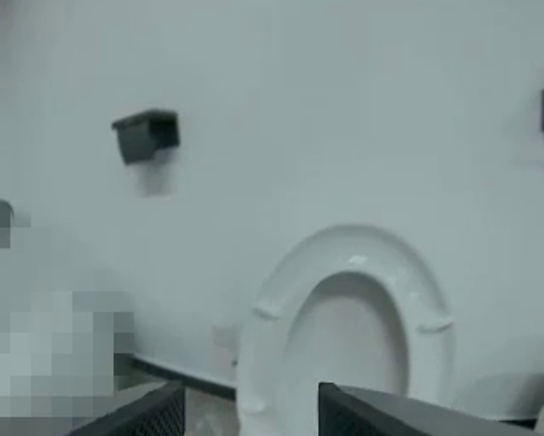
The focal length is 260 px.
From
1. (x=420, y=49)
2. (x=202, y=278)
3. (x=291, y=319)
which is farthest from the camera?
(x=202, y=278)

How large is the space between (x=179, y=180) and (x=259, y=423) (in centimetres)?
68.0

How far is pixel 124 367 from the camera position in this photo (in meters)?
1.045

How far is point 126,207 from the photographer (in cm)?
85.5

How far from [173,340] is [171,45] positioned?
1058 millimetres

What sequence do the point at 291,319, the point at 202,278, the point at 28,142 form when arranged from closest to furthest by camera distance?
the point at 291,319 < the point at 202,278 < the point at 28,142

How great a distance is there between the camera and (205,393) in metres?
0.939

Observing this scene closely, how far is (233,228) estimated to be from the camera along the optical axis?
75.4 cm

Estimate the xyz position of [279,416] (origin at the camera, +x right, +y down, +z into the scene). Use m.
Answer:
(0.019, 0.333, 0.364)

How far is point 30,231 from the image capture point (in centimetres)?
106.5

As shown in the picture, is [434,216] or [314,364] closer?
[314,364]

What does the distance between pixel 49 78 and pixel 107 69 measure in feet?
1.311

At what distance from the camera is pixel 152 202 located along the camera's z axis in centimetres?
82.0

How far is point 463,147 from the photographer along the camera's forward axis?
1.781 ft

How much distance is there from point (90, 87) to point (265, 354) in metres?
1.059

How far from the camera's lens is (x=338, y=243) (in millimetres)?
368

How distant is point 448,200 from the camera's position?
577mm

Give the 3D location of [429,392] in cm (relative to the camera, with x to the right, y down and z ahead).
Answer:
(24.4, 25.1, 30.8)

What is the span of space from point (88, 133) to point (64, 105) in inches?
8.07

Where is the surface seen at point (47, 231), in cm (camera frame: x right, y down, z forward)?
(-111.1, 3.4, 102.9)

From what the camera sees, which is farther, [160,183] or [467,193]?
[160,183]

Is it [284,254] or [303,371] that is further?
[284,254]

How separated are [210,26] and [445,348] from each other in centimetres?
89.9
